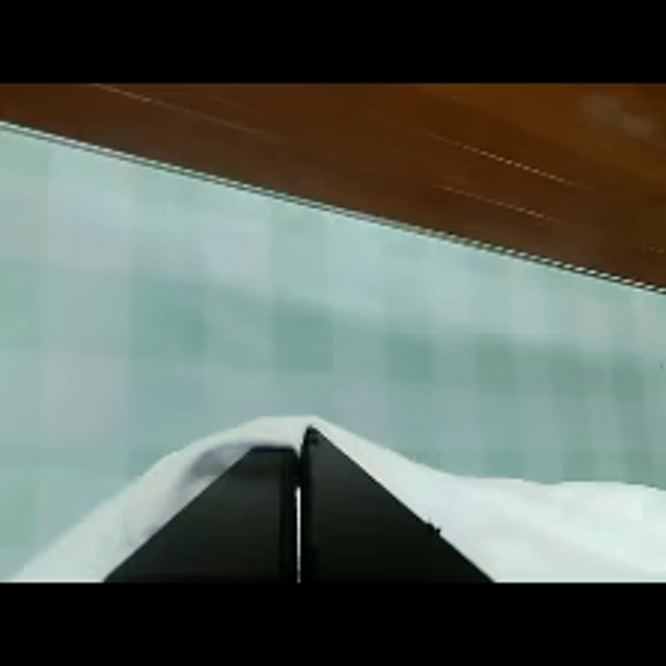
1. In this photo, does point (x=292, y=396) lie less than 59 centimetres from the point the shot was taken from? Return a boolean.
True
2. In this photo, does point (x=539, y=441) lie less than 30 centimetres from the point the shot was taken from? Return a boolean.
False
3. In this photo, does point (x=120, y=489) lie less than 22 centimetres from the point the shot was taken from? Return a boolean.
False
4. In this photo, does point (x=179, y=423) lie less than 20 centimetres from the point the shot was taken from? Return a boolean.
False
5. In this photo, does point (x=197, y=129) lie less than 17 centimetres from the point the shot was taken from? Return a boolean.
False
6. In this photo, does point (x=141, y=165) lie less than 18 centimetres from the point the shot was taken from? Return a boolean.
False
